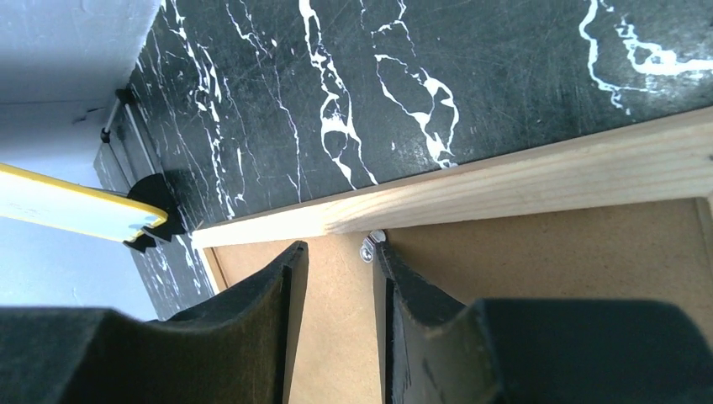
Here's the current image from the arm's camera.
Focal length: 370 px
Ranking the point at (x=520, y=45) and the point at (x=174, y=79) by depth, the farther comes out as the point at (x=174, y=79).
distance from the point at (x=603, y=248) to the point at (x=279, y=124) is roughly sixteen centimetres
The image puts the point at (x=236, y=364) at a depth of six centimetres.
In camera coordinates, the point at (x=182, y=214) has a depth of thirty-eight centimetres.
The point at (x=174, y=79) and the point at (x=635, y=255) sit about thirty-one centimetres from each other.
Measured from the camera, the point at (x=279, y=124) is twenty centimetres away.
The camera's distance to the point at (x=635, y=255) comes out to nine centimetres.
